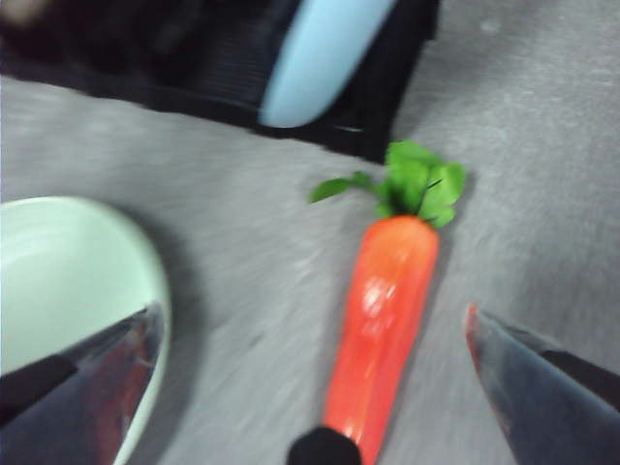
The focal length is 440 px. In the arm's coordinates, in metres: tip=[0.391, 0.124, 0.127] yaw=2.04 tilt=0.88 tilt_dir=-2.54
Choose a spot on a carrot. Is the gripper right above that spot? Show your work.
Carrot: at (387, 321)
Where the gripper would land: (340, 366)
Offset right in the picture ≈ 0.022 m
Offset up in the picture ≈ 0.018 m
Picture right, in the arm's axes = (cos(yaw), sin(yaw)) = (cos(2.04), sin(2.04)) = (-0.452, 0.892)
Picture up, in the arm's axes = (-sin(yaw), cos(yaw)) = (-0.892, -0.452)
Move = offset right · picture right + offset up · picture up = 0.022 · (-0.452, 0.892) + 0.018 · (-0.892, -0.452) = (-0.026, 0.011) m
Goal = tip + move = (0.391, 0.124) + (-0.026, 0.011) = (0.365, 0.135) m
Length of the move = √((-0.026)² + 0.011²) = 0.028 m
Lined up (within 0.02 m)? 0.028 ≥ 0.02, so no
